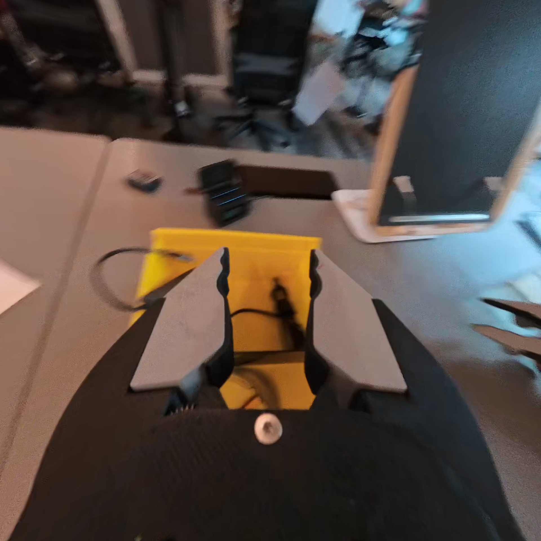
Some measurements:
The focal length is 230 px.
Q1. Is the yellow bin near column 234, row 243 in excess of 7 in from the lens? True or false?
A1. true

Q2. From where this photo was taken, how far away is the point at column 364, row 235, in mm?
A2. Depth: 488 mm.

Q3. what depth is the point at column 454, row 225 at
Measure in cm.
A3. The depth is 41.7 cm.

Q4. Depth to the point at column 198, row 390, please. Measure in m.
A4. The camera is 0.066 m from the point at column 198, row 390.

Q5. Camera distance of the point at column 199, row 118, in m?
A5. Maybe 2.037 m.

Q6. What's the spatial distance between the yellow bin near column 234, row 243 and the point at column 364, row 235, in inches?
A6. Looks like 12.3 in.

